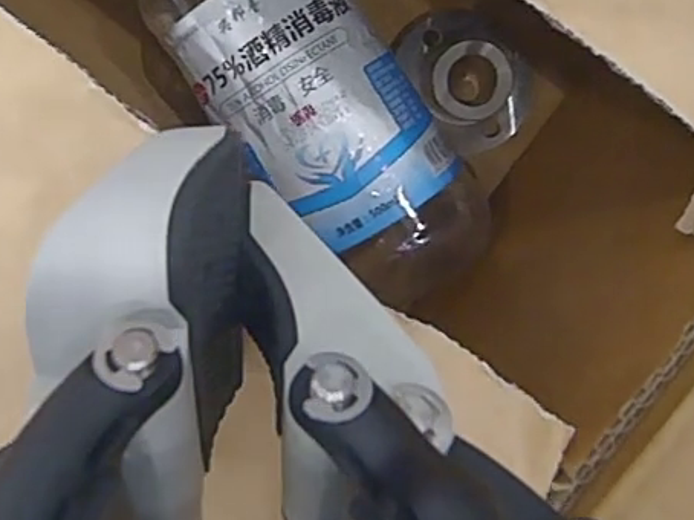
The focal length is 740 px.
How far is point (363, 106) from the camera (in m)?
0.23
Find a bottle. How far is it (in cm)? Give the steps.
Pixel: (252, 9)
Endpoints: (203, 110), (358, 10)
Size in pixels = √((358 - 203)² + (110 - 10)²) = 184 px
Actual size ≈ 6.0 cm
Distance from the camera = focal length · actual size / size in pixels = 740 · 6.0 / 184 = 24.1 cm
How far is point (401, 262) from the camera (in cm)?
23.6
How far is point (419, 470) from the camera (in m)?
0.08
